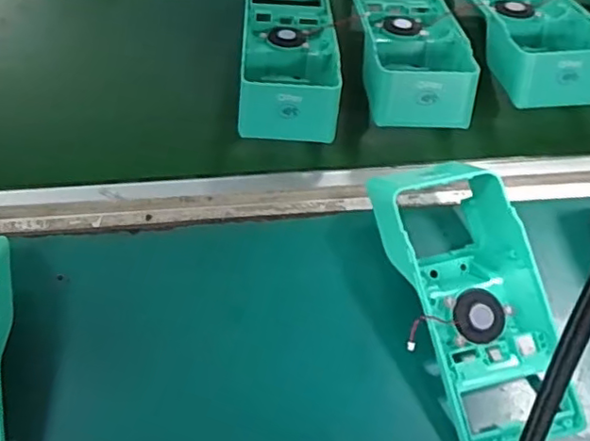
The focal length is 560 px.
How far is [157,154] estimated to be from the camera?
2.509ft

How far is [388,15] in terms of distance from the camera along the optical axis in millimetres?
528

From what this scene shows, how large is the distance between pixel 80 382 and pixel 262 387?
12.5cm

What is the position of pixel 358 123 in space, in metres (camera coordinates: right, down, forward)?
(0.051, -0.084, 0.489)

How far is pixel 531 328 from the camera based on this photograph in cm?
41.3

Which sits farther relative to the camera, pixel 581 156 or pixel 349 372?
pixel 581 156

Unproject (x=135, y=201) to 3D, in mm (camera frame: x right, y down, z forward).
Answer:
(-128, -16, 434)

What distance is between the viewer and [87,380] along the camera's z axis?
0.38 m

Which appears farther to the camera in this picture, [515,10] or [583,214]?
[515,10]

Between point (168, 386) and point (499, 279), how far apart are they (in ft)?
0.79

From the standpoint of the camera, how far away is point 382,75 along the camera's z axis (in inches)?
18.07

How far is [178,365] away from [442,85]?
0.29 metres

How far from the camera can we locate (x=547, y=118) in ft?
1.67

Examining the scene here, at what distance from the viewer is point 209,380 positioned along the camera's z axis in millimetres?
404

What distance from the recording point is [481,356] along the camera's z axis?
402 millimetres

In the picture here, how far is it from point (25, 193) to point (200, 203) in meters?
0.14

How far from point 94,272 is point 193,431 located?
12.8 cm

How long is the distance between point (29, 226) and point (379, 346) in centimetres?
27.4

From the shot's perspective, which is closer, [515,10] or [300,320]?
[300,320]

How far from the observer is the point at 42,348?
376 millimetres

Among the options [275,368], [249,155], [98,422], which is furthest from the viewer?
[249,155]

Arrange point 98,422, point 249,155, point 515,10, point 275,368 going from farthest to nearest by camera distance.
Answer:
point 515,10, point 249,155, point 275,368, point 98,422

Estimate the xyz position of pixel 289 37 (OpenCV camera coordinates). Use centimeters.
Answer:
(-0.6, -16.7, 50.0)
